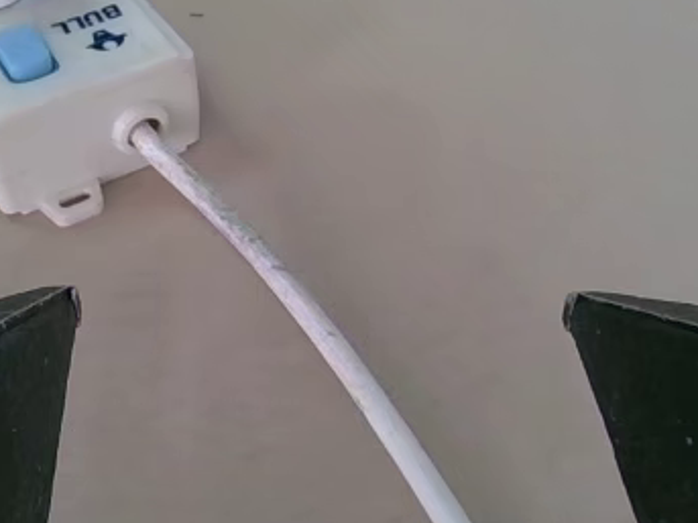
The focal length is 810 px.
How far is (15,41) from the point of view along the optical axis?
0.626 feet

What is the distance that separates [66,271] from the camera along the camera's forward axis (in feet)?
0.637

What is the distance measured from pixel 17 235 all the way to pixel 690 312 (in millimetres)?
166

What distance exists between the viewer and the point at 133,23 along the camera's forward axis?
20.4 centimetres

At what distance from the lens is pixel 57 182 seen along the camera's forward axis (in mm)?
198

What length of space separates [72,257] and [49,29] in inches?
2.35

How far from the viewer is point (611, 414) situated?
9.8 centimetres

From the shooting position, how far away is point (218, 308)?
0.192m

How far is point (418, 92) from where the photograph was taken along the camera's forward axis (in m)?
0.251

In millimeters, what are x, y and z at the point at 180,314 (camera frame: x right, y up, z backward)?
(-40, -13, -189)

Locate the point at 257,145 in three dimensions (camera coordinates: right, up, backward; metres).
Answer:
(-0.027, 0.034, -0.230)

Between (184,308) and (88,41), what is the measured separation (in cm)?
7.3

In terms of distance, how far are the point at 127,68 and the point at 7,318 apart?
130 mm

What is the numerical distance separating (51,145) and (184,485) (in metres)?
0.093

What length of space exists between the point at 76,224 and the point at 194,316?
4.4cm

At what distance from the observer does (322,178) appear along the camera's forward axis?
0.735ft

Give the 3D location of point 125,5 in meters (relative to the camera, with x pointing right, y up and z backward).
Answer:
(-0.060, 0.069, -0.208)

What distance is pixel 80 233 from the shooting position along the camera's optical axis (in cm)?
20.3
